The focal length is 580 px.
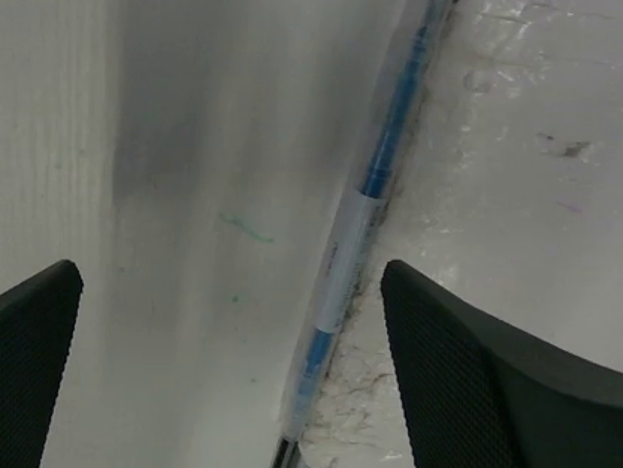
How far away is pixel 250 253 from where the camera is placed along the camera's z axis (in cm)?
17.3

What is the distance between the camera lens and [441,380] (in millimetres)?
114

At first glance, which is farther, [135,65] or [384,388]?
[384,388]

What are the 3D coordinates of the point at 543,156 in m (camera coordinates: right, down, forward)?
(0.060, -0.020, 0.156)

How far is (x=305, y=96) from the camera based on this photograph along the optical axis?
14.8 centimetres

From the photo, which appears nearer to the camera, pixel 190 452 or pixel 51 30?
pixel 51 30

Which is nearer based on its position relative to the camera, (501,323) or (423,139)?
(501,323)

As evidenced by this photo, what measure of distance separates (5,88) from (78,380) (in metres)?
0.105

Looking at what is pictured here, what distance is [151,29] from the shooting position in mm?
136

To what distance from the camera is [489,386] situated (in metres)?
0.093

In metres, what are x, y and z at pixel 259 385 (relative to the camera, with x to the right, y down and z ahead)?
(-0.019, 0.052, 0.204)

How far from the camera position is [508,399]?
3.45 inches

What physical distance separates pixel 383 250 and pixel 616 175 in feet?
0.210

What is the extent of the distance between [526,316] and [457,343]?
91mm

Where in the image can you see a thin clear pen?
[368,211]

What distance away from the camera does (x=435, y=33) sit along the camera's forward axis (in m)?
0.138

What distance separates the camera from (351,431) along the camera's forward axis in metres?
0.211
